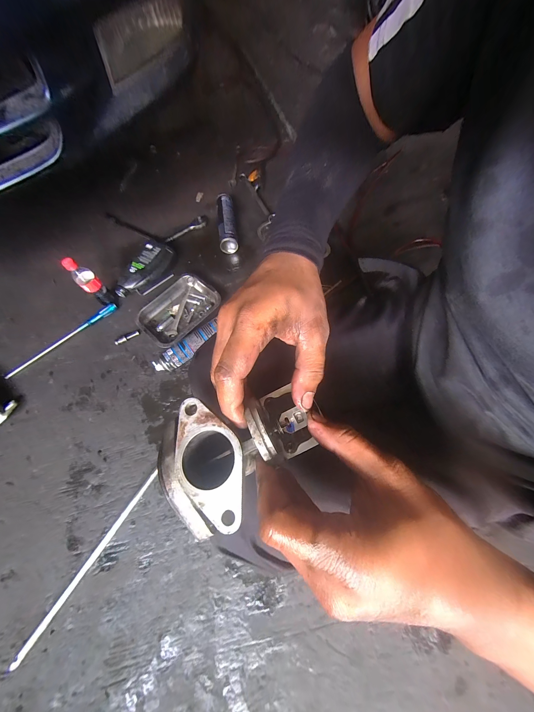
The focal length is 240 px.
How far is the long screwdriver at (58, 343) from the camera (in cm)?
79.7
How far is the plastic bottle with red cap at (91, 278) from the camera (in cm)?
76.0
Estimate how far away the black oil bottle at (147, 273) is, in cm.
85.2
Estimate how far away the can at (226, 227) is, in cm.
91.0
